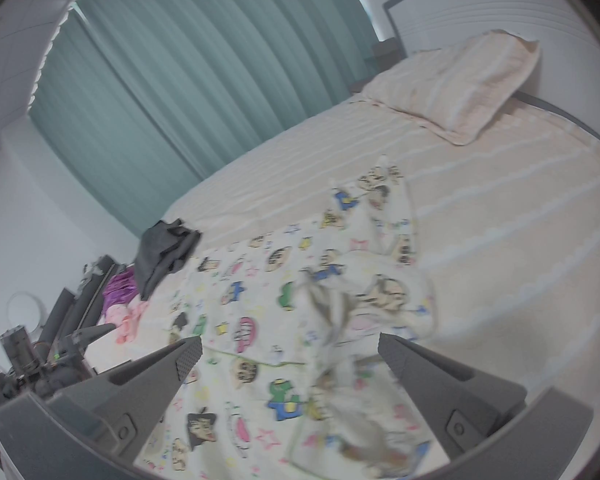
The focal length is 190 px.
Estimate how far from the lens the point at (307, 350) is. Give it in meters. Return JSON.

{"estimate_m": 0.176}

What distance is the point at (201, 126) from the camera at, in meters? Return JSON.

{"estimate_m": 1.249}

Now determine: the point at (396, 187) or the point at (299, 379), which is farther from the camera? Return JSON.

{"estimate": "point at (396, 187)"}

